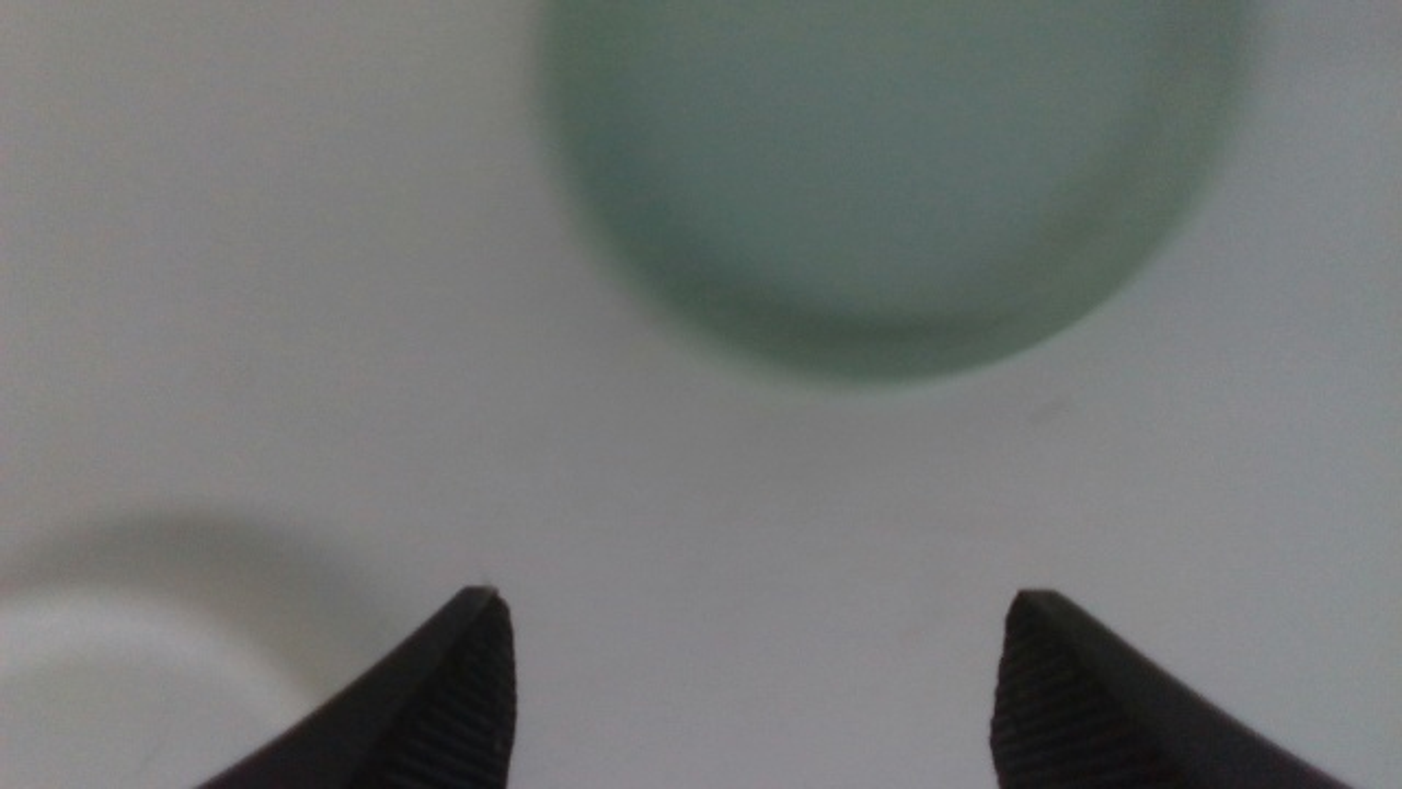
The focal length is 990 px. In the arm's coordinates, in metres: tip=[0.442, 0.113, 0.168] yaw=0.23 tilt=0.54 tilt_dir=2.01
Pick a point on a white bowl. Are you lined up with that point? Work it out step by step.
White bowl: pixel (90, 680)
Spot straight below the gripper: (796, 607)
Gap right in the image ≈ -0.200 m
Gap up in the image ≈ -0.022 m
Image right, in the arm's axes = (cos(yaw), sin(yaw)) = (cos(0.23), sin(0.23)) = (0.974, 0.228)
Image up, in the arm's axes = (-sin(yaw), cos(yaw)) = (-0.228, 0.974)
Move = gap right × image right + gap up × image up = -0.200 × (0.974, 0.228) + (-0.022) × (-0.228, 0.974) = (-0.190, -0.067) m
Target = tip + move = (0.442, 0.113) + (-0.190, -0.067) = (0.252, 0.046) m
Length of the move = √((-0.190)² + (-0.067)²) = 0.201 m
Lined up (within 0.02 m)? 0.201 ≥ 0.02, so no
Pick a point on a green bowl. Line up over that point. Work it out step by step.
Green bowl: pixel (899, 178)
Spot straight below the gripper: (796, 607)
Gap right in the image ≈ 0.031 m
Gap up in the image ≈ 0.121 m
Image right, in the arm's axes = (cos(yaw), sin(yaw)) = (cos(0.23), sin(0.23)) = (0.974, 0.228)
Image up, in the arm's axes = (-sin(yaw), cos(yaw)) = (-0.228, 0.974)
Move = gap right × image right + gap up × image up = 0.031 × (0.974, 0.228) + 0.121 × (-0.228, 0.974) = (0.003, 0.125) m
Target = tip + move = (0.442, 0.113) + (0.003, 0.125) = (0.445, 0.238) m
Length of the move = √(0.003² + 0.125²) = 0.125 m
Lined up before moving (within 0.02 m)? 0.125 ≥ 0.02, so no
